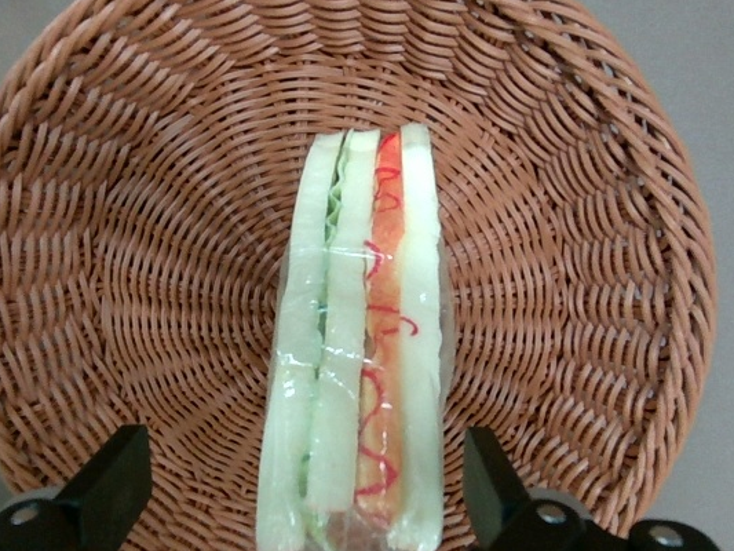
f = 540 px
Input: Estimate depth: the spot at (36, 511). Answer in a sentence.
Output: The z-distance from the camera to the spot at (36, 511) is 10.5 centimetres.
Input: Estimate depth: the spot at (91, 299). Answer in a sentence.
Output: The z-distance from the camera to the spot at (91, 299) is 24.8 centimetres.
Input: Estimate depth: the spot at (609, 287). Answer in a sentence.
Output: The z-distance from the camera to the spot at (609, 287) is 22.0 centimetres.
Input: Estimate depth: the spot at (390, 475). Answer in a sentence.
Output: The z-distance from the camera to the spot at (390, 475) is 14.0 centimetres.
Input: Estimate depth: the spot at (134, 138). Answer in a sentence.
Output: The z-distance from the camera to the spot at (134, 138) is 22.9 centimetres.
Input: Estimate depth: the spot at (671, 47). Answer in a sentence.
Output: The z-distance from the camera to the spot at (671, 47) is 22.9 centimetres.
